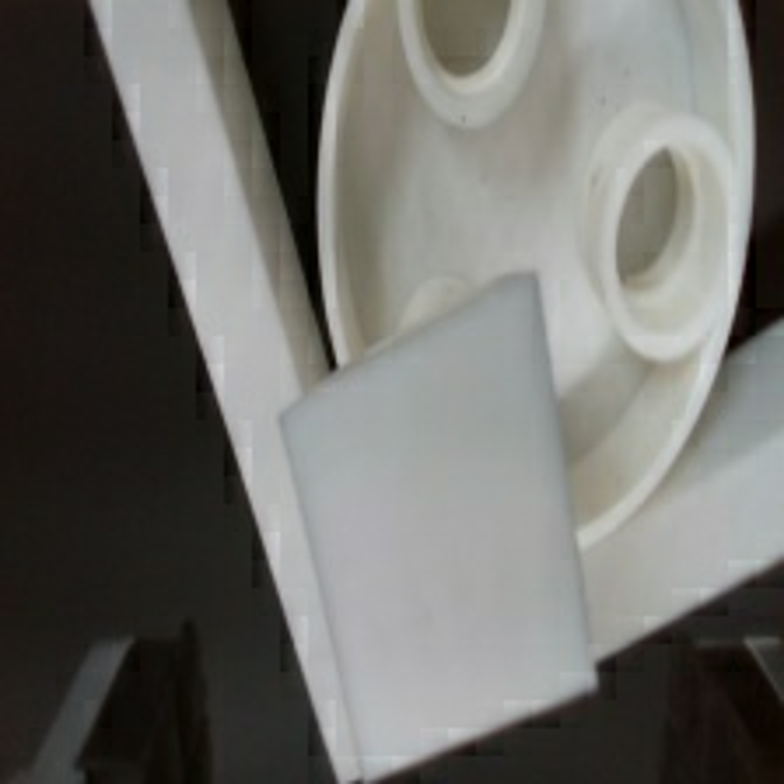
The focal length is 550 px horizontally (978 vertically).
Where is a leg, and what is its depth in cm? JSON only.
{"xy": [439, 544], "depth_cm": 7.7}
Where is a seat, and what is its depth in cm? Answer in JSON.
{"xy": [526, 176], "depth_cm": 14.9}
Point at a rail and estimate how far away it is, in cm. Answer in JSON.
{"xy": [218, 246], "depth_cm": 13.2}
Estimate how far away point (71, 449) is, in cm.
17.7
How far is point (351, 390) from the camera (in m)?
0.072
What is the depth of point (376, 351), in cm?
7.3
